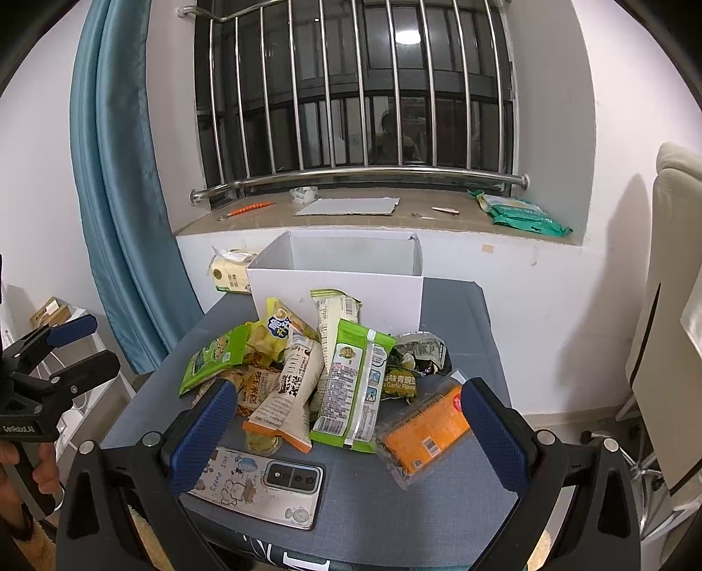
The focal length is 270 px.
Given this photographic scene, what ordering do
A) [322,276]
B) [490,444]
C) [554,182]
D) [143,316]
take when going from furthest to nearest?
[143,316] > [554,182] > [322,276] > [490,444]

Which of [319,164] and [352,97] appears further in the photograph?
[319,164]

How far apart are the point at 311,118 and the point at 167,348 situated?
3.243 feet

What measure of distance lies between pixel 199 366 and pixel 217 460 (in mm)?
150

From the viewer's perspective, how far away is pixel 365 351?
0.317 metres

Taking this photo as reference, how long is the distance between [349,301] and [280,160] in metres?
0.878

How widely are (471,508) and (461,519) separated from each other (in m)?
0.017

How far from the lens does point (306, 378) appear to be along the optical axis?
30.3 centimetres

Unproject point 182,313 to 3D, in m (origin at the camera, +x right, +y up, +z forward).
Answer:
(-0.527, -0.034, 0.760)

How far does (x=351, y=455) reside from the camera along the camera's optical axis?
0.882 feet

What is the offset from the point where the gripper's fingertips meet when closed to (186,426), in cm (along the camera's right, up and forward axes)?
(-5.2, -0.3, -6.0)

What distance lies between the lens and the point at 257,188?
3.724 feet

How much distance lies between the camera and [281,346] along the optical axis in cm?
36.9

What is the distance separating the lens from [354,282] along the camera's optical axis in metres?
0.388

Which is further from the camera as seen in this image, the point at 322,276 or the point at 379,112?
the point at 379,112

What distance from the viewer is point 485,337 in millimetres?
414

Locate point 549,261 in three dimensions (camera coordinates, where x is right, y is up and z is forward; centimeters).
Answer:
(48.9, 10.1, 50.9)

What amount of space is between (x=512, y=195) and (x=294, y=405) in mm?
1110

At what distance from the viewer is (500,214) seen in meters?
0.575

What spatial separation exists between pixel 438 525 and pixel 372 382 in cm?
18.1

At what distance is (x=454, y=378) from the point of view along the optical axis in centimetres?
32.3

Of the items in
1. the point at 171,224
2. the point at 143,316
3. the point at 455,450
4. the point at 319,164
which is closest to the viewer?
the point at 455,450

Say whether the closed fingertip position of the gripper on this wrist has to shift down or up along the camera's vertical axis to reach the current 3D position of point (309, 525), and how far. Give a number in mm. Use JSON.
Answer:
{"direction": "down", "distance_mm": 177}

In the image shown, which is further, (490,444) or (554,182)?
(554,182)

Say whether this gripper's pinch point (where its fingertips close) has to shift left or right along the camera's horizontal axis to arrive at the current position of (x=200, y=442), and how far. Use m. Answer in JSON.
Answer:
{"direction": "left", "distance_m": 0.049}

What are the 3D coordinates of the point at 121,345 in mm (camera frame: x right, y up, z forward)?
(-928, -175, 821)

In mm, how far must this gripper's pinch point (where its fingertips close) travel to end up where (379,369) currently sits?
193
